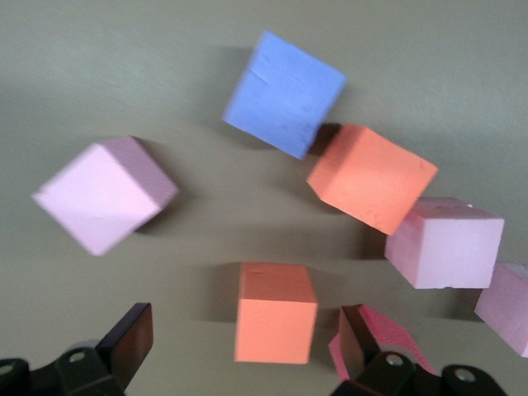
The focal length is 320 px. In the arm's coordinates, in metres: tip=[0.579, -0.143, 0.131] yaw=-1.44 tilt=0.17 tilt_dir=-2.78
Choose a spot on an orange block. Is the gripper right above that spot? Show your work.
Orange block: pixel (365, 176)
Spot straight below the gripper: (249, 231)
Offset right in the picture: about 0.086 m
Offset up in the picture: about 0.060 m
Picture right, in the arm's axes = (cos(yaw), sin(yaw)) = (cos(-1.44), sin(-1.44)) = (0.130, -0.991)
Picture up, in the arm's axes = (-sin(yaw), cos(yaw)) = (0.991, 0.130)
Move = offset right * picture right + offset up * picture up = 0.086 * (0.130, -0.991) + 0.060 * (0.991, 0.130) = (0.071, -0.077) m
New position = tip + move = (0.579, -0.143) + (0.071, -0.077) = (0.650, -0.220) m
Length of the move = sqrt(0.071^2 + (-0.077)^2) = 0.105 m
Lined up (within 0.02 m)? 0.105 >= 0.02, so no
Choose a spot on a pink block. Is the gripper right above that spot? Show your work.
Pink block: pixel (444, 245)
Spot straight below the gripper: (249, 231)
Offset right in the picture: about 0.150 m
Offset up in the picture: about 0.005 m (measured in the arm's xy plane; from this camera angle, the point appears below the landing spot)
Picture right, in the arm's axes = (cos(yaw), sin(yaw)) = (cos(-1.44), sin(-1.44)) = (0.130, -0.991)
Picture up, in the arm's axes = (-sin(yaw), cos(yaw)) = (0.991, 0.130)
Move = offset right * picture right + offset up * picture up = 0.150 * (0.130, -0.991) + 0.005 * (0.991, 0.130) = (0.024, -0.148) m
New position = tip + move = (0.579, -0.143) + (0.024, -0.148) = (0.603, -0.291) m
Length of the move = sqrt(0.024^2 + (-0.148)^2) = 0.150 m
Lined up (within 0.02 m)? 0.150 >= 0.02, so no
